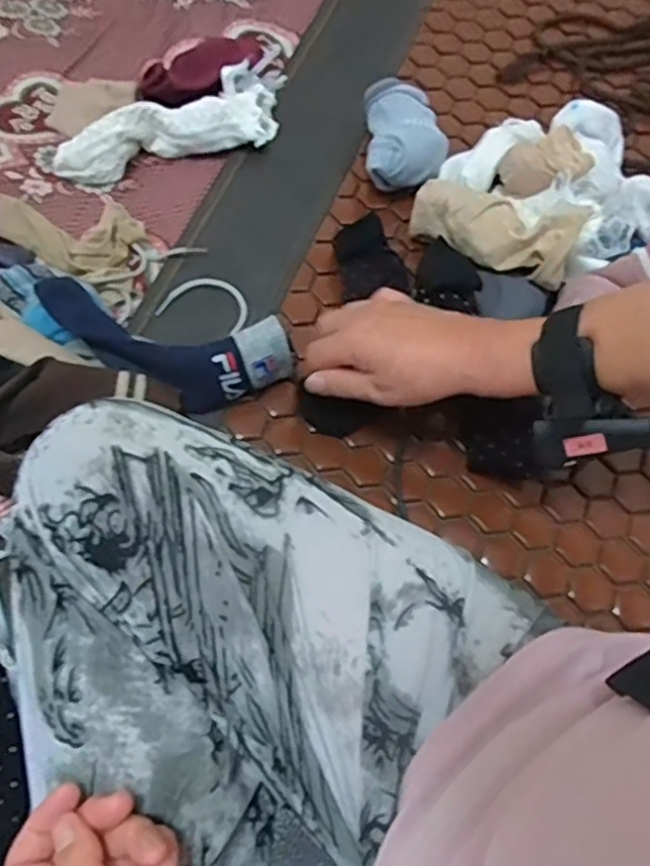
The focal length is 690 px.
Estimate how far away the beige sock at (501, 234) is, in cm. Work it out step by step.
Edge pixels: (416, 193), (575, 248)
Actual size: about 13.7 cm
Size in the image = sqrt((575 - 416)^2 + (248 - 193)^2) = 168 px
Distance from the camera = focal length * actual size / size in the image = 690 * 13.7 / 168 = 56.3 cm
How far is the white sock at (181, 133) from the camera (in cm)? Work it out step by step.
Edge pixels: (50, 162), (275, 97)
Actual size: about 22.5 cm
Size in the image = sqrt((275 - 50)^2 + (162 - 97)^2) = 234 px
Distance from the camera = focal length * actual size / size in the image = 690 * 22.5 / 234 = 66.3 cm
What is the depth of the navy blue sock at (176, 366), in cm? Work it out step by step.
Edge pixels: (40, 304), (293, 352)
Actual size: about 19.4 cm
Size in the image = sqrt((293 - 40)^2 + (352 - 304)^2) = 258 px
Distance from the camera = focal length * actual size / size in the image = 690 * 19.4 / 258 = 51.9 cm
